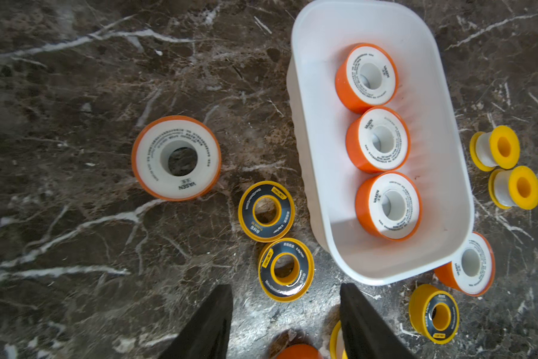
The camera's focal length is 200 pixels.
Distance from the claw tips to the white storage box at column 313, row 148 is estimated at 104 mm.
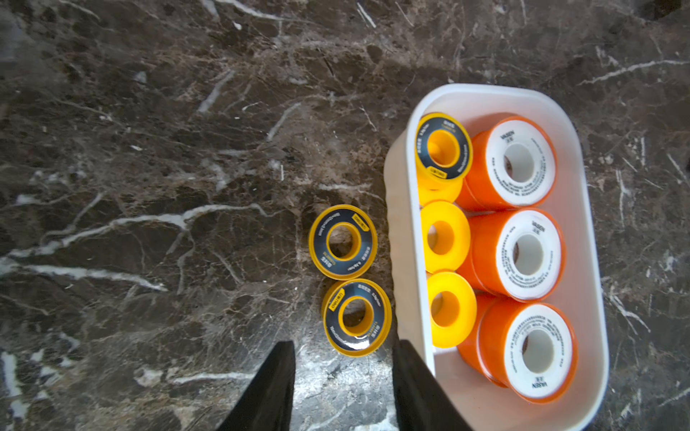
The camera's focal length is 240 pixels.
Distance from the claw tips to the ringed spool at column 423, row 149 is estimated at 149 mm.
